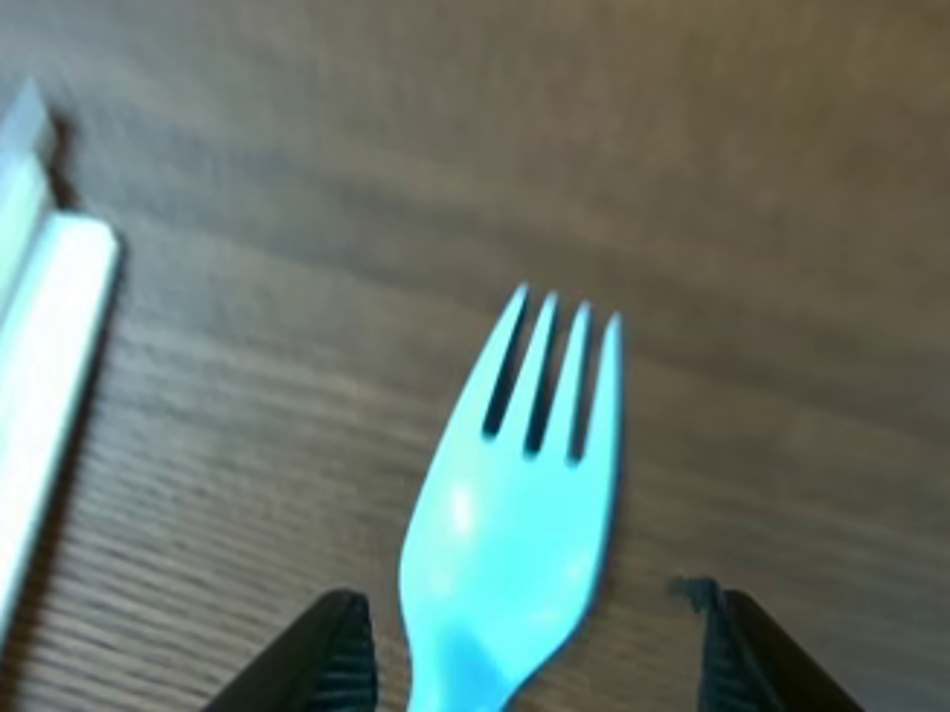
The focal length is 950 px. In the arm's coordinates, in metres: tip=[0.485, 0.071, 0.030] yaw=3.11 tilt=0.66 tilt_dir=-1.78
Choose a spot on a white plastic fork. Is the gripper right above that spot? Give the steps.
White plastic fork: at (506, 530)
Going straight down, the gripper lands at: (500, 592)
Gap right in the image ≈ 0.001 m
Gap up in the image ≈ 0.009 m
Image right, in the arm's axes = (cos(yaw), sin(yaw)) = (cos(3.11), sin(3.11)) = (-1.000, 0.032)
Image up, in the arm's axes = (-sin(yaw), cos(yaw)) = (-0.032, -1.000)
Move = gap right × image right + gap up × image up = 0.001 × (-1.000, 0.032) + 0.009 × (-0.032, -1.000) = (-0.001, -0.009) m
Goal = tip + move = (0.485, 0.071) + (-0.001, -0.009) = (0.484, 0.062) m
Length of the move = √((-0.001)² + (-0.009)²) = 0.009 m
Lined up (within 0.02 m)? 0.009 < 0.02, so yes
